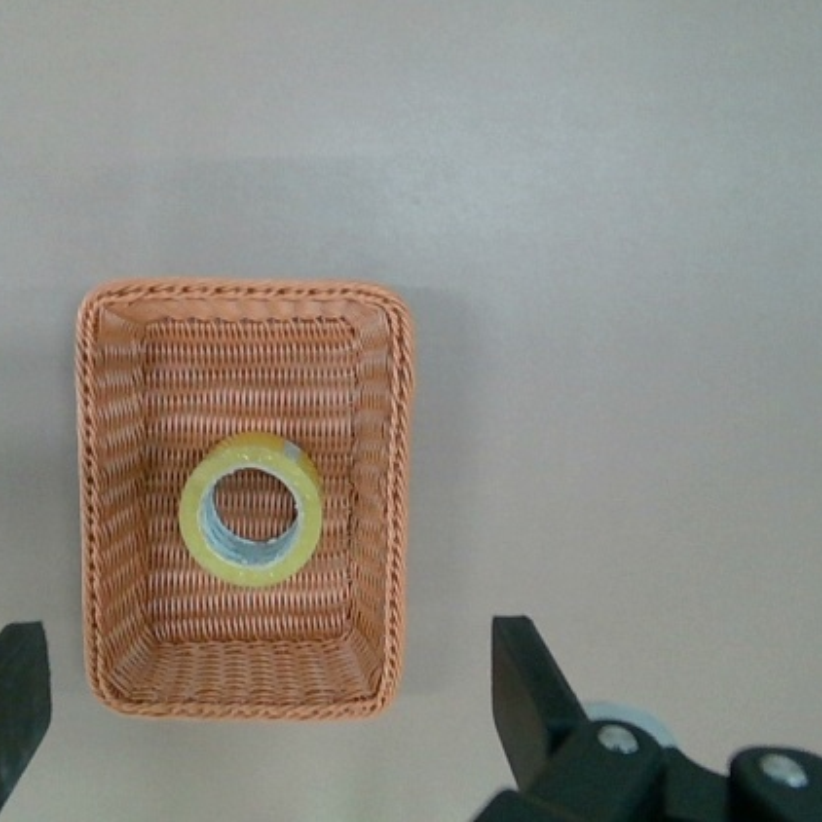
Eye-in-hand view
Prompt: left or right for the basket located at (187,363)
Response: left

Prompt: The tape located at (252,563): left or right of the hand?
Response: left

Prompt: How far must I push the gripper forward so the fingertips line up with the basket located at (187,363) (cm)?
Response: 44.1 cm

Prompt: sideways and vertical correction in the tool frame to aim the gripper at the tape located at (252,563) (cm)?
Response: 3.8 cm left, 14.9 cm down

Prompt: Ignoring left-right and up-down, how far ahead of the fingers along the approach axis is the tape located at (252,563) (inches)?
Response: 16.1 in

